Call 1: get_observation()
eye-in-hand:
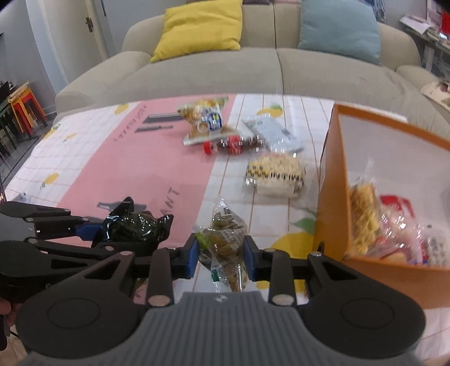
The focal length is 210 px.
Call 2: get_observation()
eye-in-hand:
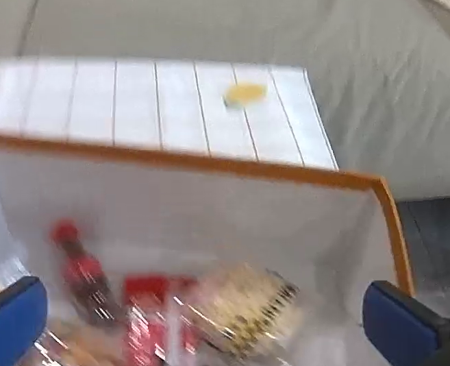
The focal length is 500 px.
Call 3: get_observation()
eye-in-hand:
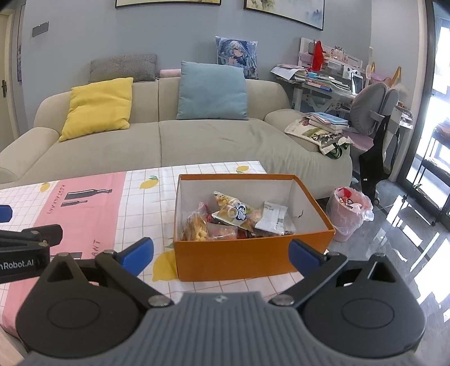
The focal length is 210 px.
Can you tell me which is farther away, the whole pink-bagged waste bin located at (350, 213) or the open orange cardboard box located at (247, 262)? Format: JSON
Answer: {"estimate": "whole pink-bagged waste bin"}
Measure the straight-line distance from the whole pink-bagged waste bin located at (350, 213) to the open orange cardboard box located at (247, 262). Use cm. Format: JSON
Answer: {"estimate_cm": 77.5}
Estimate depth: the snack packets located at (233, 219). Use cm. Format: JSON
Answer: {"estimate_cm": 45.0}
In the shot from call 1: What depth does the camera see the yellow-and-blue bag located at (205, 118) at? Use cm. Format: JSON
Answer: {"estimate_cm": 35.9}
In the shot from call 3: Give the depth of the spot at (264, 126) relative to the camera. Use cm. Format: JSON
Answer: {"estimate_cm": 118.0}
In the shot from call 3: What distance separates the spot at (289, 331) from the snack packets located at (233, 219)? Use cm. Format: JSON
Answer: {"estimate_cm": 40.9}
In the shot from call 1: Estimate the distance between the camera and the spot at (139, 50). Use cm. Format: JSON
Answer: {"estimate_cm": 108.1}
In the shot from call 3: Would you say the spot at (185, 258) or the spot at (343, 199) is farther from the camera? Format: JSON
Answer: {"estimate": "spot at (343, 199)"}
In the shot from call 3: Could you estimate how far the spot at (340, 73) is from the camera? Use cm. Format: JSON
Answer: {"estimate_cm": 145.4}
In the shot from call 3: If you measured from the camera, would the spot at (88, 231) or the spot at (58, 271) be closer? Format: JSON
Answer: {"estimate": "spot at (58, 271)"}
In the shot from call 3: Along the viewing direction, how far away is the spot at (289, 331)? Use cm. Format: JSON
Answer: {"estimate_cm": 4.2}
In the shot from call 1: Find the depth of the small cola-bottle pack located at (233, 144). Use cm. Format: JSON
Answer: {"estimate_cm": 34.0}
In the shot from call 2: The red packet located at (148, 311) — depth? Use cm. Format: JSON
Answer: {"estimate_cm": 38.2}
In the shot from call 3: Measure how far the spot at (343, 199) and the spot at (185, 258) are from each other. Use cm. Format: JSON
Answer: {"estimate_cm": 100.4}
